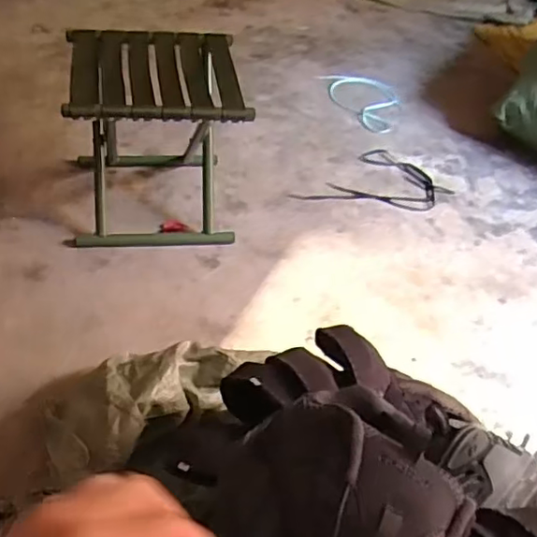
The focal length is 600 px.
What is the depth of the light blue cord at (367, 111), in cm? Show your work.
Opposite edges: (317, 78), (400, 103)
Real size ≈ 22.4 cm
Size in pixels = sqrt((400 - 317)^2 + (103 - 78)^2) = 87 px
Distance = focal length * real size / size in pixels = 600 * 22.4 / 87 = 154.5 cm
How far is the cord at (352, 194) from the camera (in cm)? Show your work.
Opposite edges: (290, 194), (431, 209)
Real size ≈ 31.3 cm
Size in pixels = sqrt((431 - 290)^2 + (209 - 194)^2) = 142 px
Distance = focal length * real size / size in pixels = 600 * 31.3 / 142 = 132.3 cm
